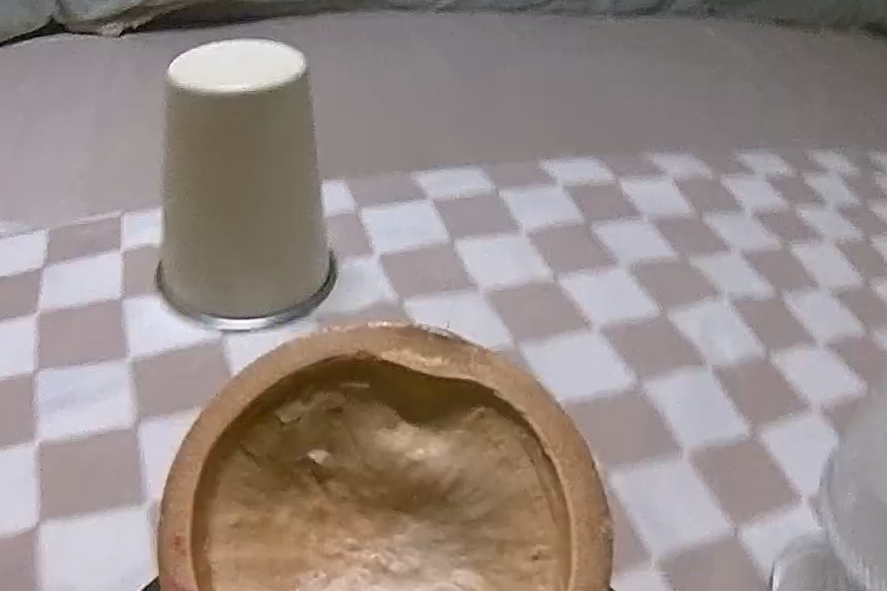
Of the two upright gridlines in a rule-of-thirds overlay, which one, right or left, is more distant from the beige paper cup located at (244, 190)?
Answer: right
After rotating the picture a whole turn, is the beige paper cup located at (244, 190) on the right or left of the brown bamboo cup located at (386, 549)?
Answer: left
